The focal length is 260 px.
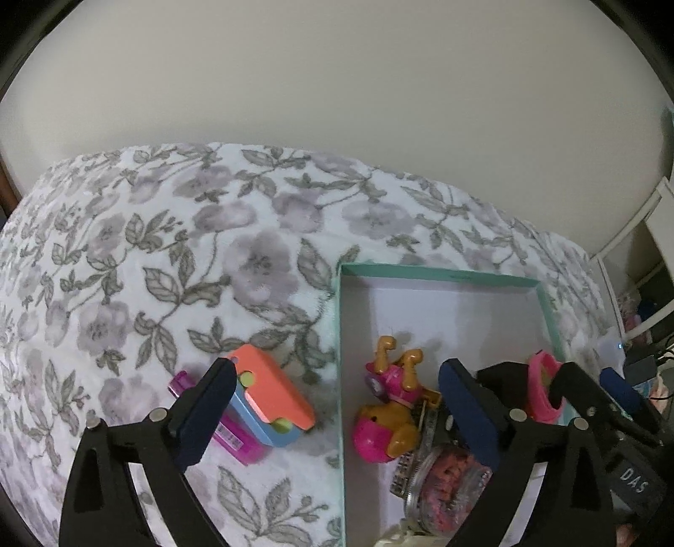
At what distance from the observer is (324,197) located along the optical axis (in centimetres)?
26.5

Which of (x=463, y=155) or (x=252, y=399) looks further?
(x=463, y=155)

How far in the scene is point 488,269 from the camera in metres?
0.252

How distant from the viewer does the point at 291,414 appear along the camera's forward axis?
0.144 meters

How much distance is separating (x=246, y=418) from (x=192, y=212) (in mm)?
209

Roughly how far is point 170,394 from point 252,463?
3.05 inches

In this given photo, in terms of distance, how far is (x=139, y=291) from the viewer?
185 mm

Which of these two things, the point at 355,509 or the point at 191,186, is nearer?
the point at 355,509

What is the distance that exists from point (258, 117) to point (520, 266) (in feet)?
1.314

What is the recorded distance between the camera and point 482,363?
195 mm

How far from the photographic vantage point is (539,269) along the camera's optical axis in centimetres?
27.1

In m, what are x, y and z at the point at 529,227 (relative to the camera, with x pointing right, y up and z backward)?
(0.303, 0.096, -0.312)

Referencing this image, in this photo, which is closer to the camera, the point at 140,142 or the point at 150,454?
the point at 150,454

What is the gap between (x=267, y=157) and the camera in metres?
0.291

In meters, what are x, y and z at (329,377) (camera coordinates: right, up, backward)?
(-0.004, -0.063, -0.178)

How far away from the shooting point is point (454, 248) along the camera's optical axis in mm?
257

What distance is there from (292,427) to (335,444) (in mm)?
36

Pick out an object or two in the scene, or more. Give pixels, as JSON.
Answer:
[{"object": "box", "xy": [343, 338]}]
